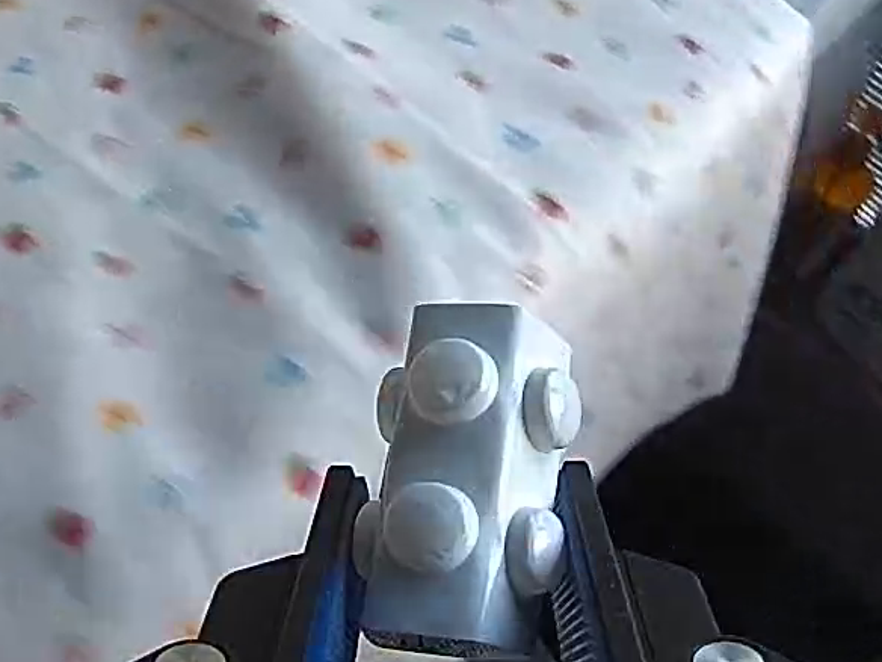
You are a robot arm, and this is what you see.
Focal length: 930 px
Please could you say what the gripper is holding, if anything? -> A pale grey block with rounded knobs
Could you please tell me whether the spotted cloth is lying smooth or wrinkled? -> Wrinkled
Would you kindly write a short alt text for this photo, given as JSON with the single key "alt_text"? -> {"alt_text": "A pale object with rounded knobs between black gripper jaws, above a white cloth with colourful spots."}
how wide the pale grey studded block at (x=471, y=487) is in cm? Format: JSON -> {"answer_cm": 2.0}
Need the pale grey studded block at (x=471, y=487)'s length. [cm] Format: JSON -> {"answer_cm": 4.2}
